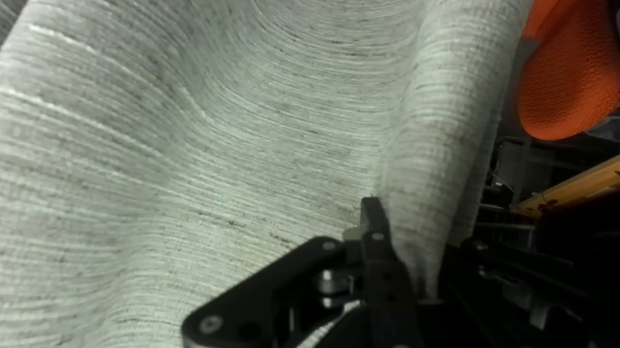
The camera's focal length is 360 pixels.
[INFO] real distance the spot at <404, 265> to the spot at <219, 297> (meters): 0.053
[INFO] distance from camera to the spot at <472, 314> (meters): 0.082
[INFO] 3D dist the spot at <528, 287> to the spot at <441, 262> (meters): 0.027
